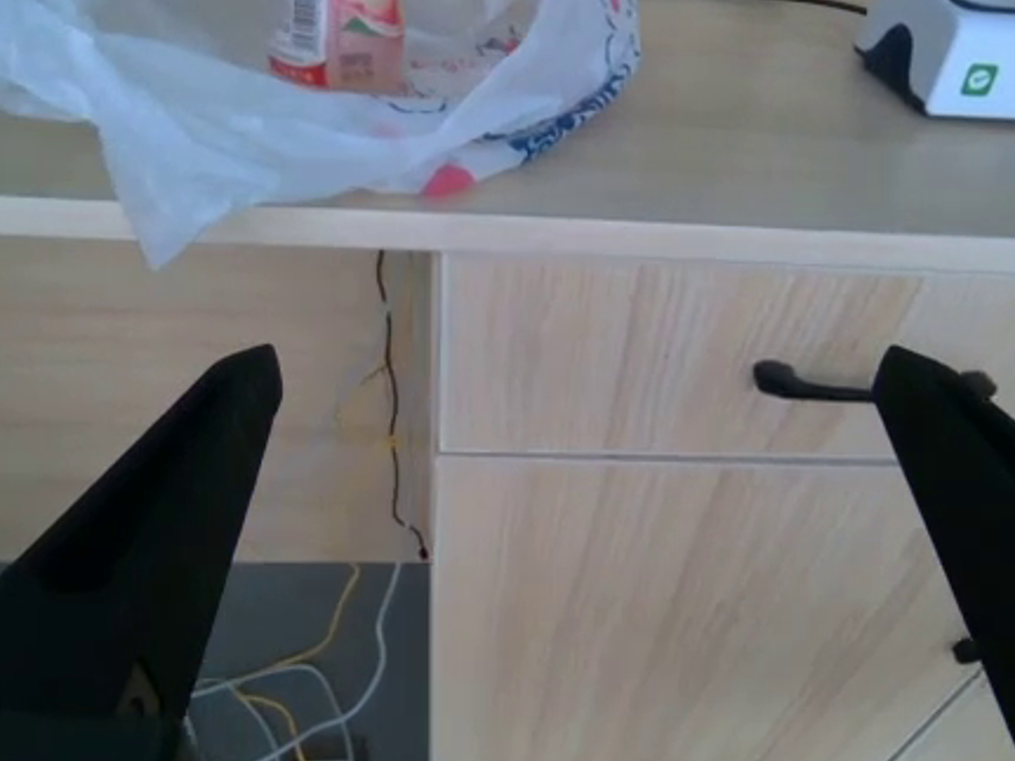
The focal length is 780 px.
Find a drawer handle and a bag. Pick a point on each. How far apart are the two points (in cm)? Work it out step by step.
Drawer handle: pixel (775, 375), depth ≈ 37.6 cm
Bag: pixel (116, 45), depth ≈ 26.6 cm
Gap across the image ≈ 28.6 cm
Depth gap = 37.6 - 26.6 = 11.0 cm
Straight-line distance = sqrt(gap across the image^2 + depth gap^2) = sqrt(28.6^2 + 11.0^2) = 30.6 cm
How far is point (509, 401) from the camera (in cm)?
38.6
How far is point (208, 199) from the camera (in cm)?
27.0
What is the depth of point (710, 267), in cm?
33.9
